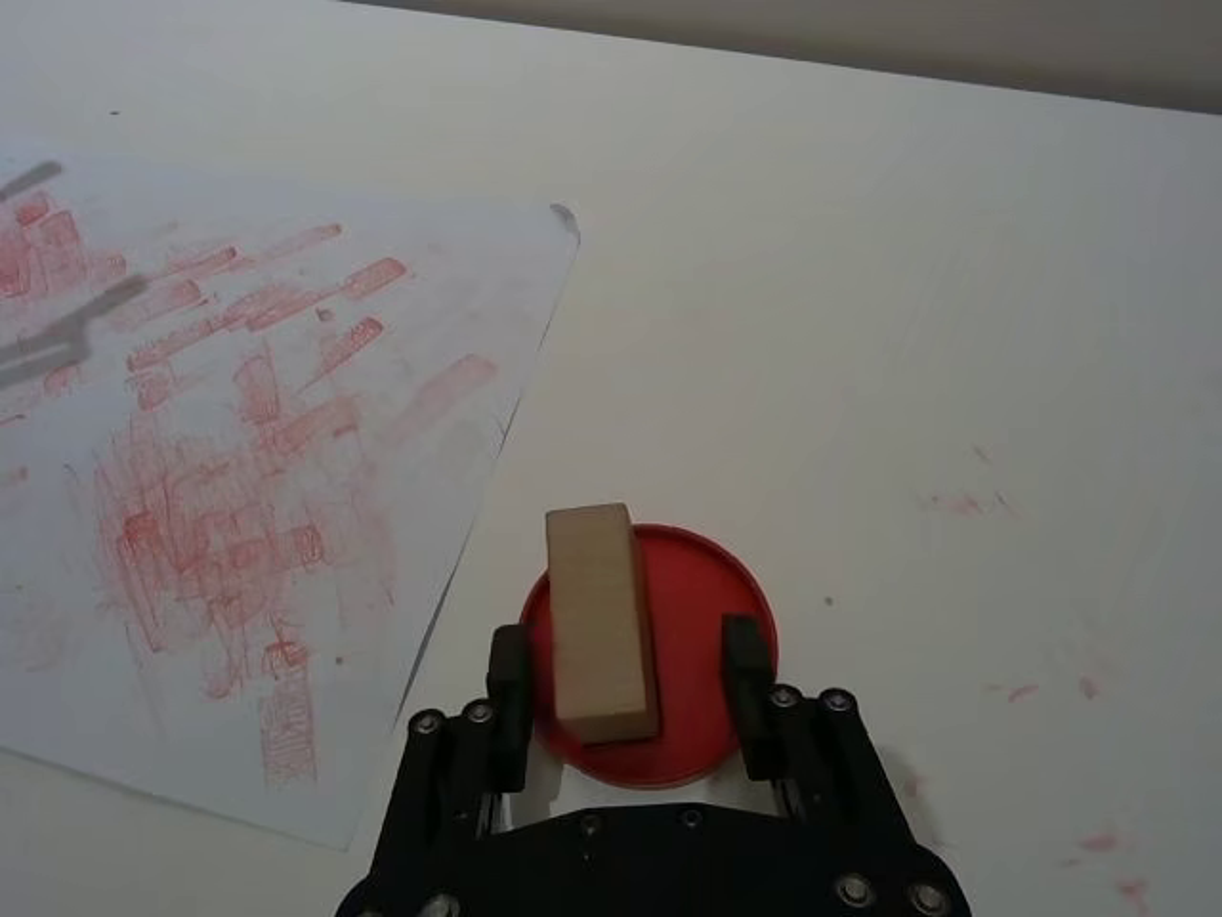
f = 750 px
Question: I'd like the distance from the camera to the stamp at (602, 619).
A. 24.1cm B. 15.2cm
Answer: B.

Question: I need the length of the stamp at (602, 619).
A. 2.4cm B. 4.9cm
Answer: B.

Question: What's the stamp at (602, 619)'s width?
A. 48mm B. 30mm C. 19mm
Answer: C.

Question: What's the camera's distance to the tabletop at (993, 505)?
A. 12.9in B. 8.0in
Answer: B.

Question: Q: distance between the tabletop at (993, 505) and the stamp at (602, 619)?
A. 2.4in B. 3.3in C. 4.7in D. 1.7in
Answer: C.

